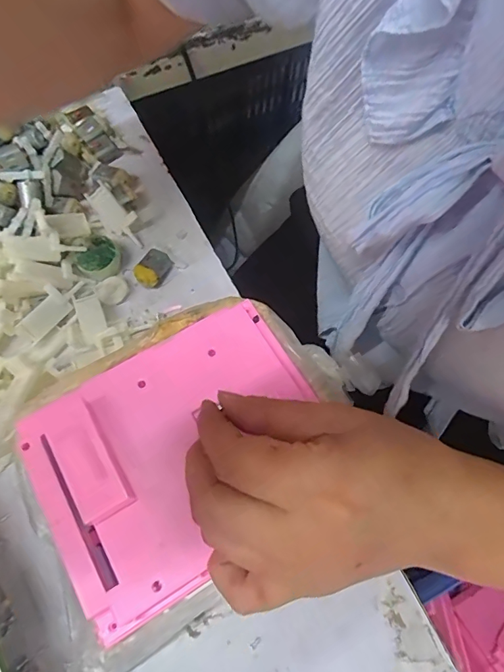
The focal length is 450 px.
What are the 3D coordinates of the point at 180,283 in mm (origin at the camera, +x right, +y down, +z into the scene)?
(-56, -41, 349)

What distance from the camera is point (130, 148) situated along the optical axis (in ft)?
1.304

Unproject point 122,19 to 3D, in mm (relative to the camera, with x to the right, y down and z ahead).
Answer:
(-67, -163, 229)

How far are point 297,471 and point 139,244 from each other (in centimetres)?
25.8

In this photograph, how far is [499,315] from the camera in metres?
0.214

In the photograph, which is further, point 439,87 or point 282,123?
point 282,123

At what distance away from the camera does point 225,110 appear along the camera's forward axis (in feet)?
3.174

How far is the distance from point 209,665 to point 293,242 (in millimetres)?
362

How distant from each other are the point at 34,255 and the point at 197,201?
756 millimetres

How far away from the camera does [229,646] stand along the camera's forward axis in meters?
0.259

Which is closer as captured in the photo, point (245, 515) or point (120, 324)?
point (245, 515)

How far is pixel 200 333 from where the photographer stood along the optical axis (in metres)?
0.276

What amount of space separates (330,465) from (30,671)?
8.86 inches

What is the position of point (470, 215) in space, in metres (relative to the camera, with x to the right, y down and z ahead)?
(0.106, -0.059, 0.217)

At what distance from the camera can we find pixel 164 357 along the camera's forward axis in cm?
26.7

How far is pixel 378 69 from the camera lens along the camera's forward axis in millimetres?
209

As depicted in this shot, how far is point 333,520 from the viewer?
6.26 inches

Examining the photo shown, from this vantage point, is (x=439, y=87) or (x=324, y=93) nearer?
(x=439, y=87)

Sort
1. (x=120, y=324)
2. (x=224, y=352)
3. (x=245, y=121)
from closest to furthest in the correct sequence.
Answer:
(x=224, y=352), (x=120, y=324), (x=245, y=121)

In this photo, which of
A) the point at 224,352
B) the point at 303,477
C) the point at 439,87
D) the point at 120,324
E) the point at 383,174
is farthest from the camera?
the point at 120,324

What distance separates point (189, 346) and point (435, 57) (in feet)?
0.623

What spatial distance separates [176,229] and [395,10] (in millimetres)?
227

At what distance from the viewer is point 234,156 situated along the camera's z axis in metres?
1.024
